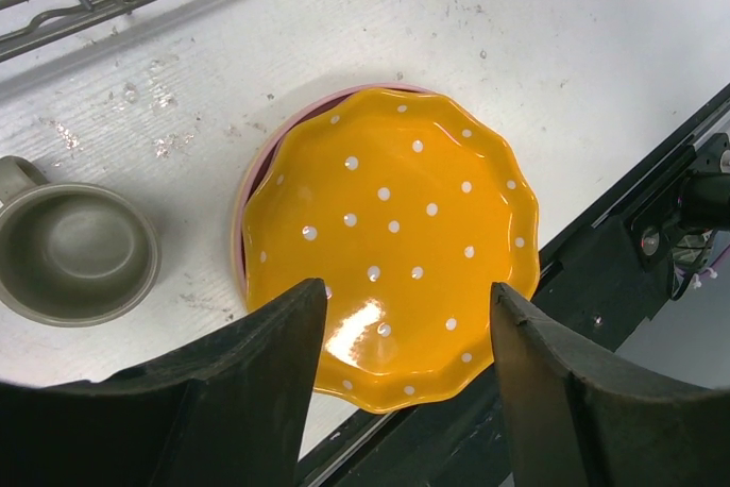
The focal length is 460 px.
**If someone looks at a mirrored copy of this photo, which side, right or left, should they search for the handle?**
right

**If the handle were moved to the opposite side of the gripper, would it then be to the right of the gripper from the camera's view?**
yes

